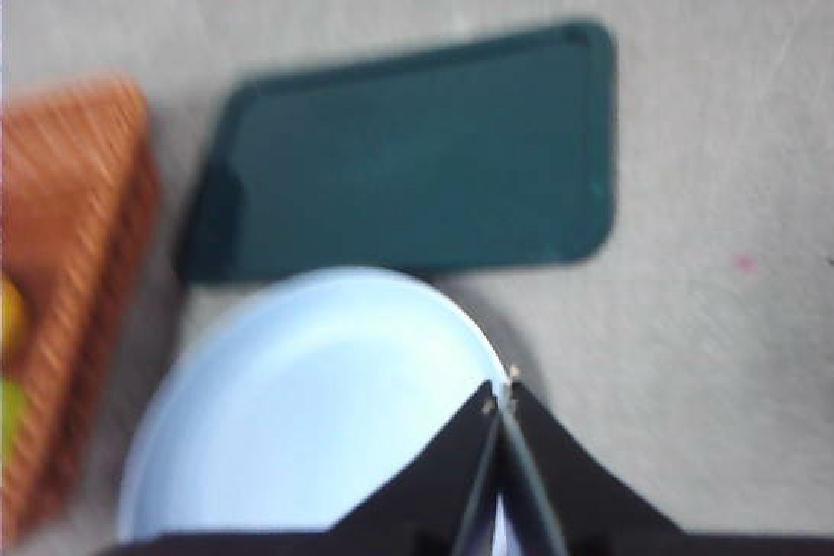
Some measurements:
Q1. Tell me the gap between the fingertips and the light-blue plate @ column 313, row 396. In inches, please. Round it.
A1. 10 in.

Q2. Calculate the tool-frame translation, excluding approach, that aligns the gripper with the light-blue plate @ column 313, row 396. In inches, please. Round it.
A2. Left 4 in and down 5 in.

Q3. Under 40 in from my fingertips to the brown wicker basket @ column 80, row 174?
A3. Yes.

